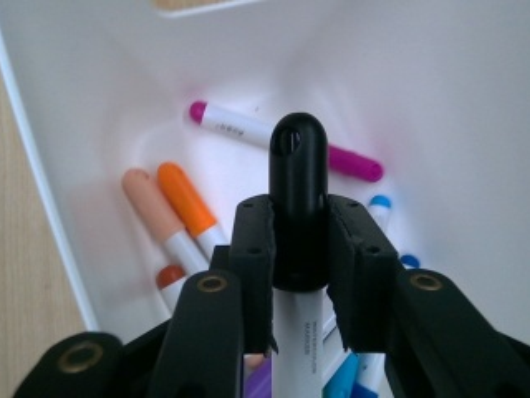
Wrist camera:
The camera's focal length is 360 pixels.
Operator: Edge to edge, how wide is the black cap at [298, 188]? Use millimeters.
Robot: 15 millimeters
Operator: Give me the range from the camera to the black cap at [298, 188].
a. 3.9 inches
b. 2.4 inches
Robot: a
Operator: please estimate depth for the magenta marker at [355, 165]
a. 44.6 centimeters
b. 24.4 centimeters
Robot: b
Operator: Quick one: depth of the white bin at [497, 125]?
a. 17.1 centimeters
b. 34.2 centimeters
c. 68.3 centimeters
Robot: a
